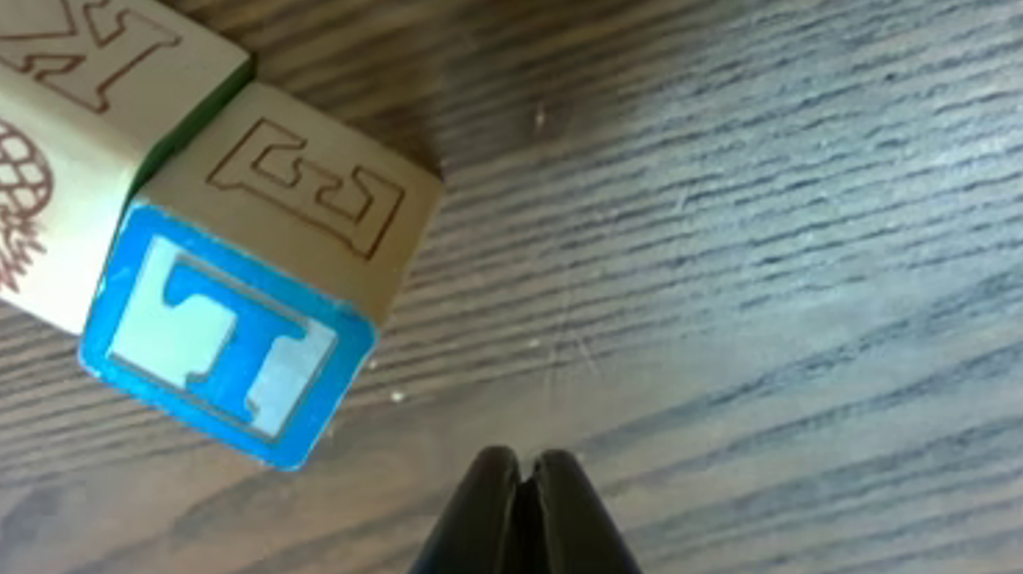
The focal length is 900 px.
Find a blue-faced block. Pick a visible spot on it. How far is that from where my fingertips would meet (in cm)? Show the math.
Where the fingertips would meet: at (519, 498), depth ≈ 9.5 cm
Blue-faced block: at (281, 217), depth ≈ 10.2 cm
Ahead = object depth - fingertip depth = 10.2 - 9.5 = 0.7 cm
Right of the fingertips ≈ -2.7 cm
Down from the fingertips ≈ -2.9 cm
Distance = sqrt(ahead^2 + right^2 + down^2) = sqrt(0.7^2 + (-2.7)^2 + (-2.9)^2) = 4.0 cm
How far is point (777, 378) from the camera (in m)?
0.130
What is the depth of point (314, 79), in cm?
11.9
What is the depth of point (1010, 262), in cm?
11.5
